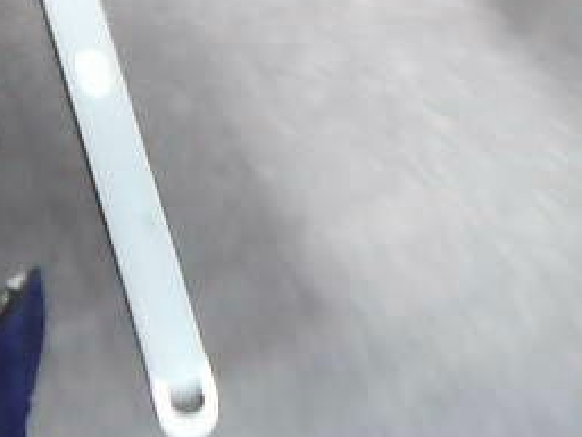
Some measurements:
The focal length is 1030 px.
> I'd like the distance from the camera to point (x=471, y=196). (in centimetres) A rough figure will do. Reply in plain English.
Along the camera's viewing axis, point (x=471, y=196) is 39 centimetres out.
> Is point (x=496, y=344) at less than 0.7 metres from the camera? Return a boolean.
true
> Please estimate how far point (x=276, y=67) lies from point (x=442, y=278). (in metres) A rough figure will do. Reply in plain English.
Going straight from point (x=276, y=67) to point (x=442, y=278) covers 0.10 metres.
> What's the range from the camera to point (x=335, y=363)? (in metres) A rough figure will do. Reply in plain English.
Looking through the camera, point (x=335, y=363) is about 0.35 metres away.
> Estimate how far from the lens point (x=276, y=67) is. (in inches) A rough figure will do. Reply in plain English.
Seen from the camera, point (x=276, y=67) lies at a depth of 15 inches.
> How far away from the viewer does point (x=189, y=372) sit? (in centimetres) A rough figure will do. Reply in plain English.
From where the picture was taken, point (x=189, y=372) is about 34 centimetres away.
